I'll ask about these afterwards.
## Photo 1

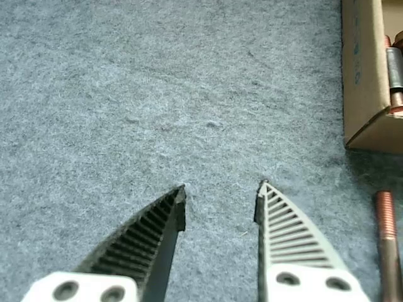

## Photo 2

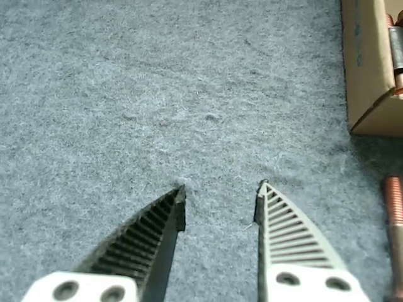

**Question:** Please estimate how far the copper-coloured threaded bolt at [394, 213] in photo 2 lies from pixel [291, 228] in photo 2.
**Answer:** 10.0 centimeters

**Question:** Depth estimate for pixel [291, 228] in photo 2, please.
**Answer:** 9.7 centimeters

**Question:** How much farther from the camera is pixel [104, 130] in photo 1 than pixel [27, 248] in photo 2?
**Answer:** 2.9 centimeters

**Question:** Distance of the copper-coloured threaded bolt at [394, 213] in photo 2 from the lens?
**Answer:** 16.0 centimeters

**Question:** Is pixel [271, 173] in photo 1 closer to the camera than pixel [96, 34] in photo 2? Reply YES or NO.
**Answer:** YES

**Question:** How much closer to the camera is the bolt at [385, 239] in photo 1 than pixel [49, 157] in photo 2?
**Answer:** 4.1 centimeters

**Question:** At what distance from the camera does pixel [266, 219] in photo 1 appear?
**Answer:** 10.3 centimeters

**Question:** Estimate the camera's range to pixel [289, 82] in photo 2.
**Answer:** 20.5 centimeters

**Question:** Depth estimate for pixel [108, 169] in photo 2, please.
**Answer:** 19.6 centimeters

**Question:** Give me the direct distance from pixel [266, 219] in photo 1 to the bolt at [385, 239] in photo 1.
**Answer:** 10.5 centimeters

